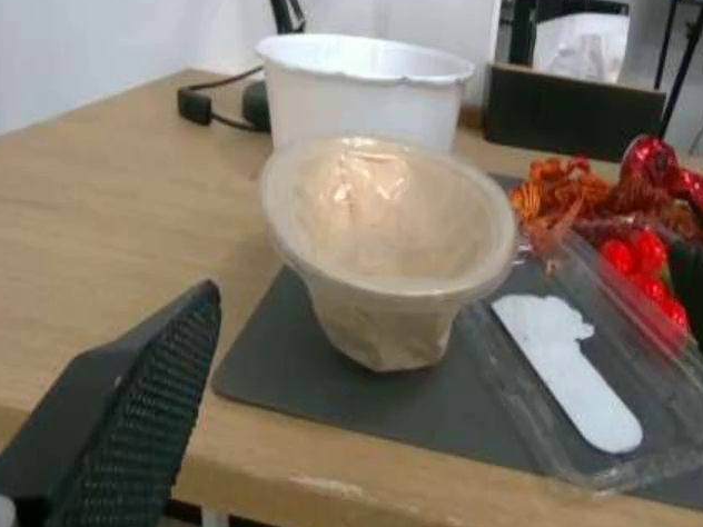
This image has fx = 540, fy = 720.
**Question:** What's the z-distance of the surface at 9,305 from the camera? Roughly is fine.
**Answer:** around 330 mm

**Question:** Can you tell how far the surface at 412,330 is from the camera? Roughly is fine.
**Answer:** around 271 mm

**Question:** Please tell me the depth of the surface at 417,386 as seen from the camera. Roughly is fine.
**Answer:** around 295 mm

